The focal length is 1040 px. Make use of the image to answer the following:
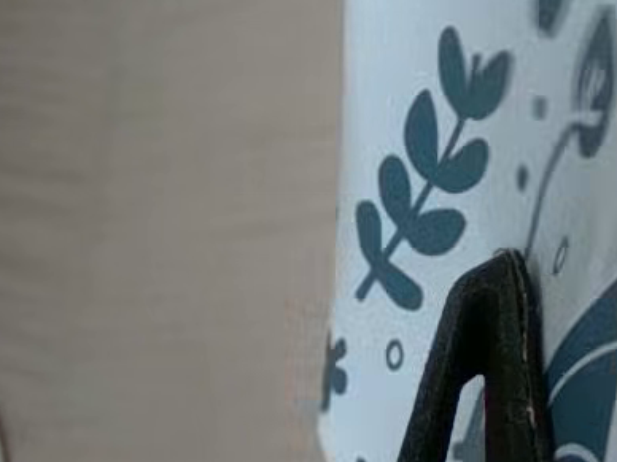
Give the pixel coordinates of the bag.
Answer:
[611,377]

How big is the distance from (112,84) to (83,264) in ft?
0.178

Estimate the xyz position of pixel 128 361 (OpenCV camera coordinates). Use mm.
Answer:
(-49, 37, 293)

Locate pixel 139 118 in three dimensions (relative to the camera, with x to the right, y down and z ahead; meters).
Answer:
(-0.048, -0.032, 0.311)

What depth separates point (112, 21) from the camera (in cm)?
32.8

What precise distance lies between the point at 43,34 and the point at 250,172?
0.359 feet

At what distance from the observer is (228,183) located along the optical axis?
0.282m

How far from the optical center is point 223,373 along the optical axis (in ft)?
0.885

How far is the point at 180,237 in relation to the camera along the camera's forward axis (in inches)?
11.41

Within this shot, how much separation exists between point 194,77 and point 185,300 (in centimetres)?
6.4

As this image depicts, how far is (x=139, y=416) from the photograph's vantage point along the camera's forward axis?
0.286 meters

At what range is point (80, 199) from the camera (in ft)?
1.052

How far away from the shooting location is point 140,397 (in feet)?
0.940

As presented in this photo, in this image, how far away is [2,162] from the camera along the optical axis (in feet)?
1.146
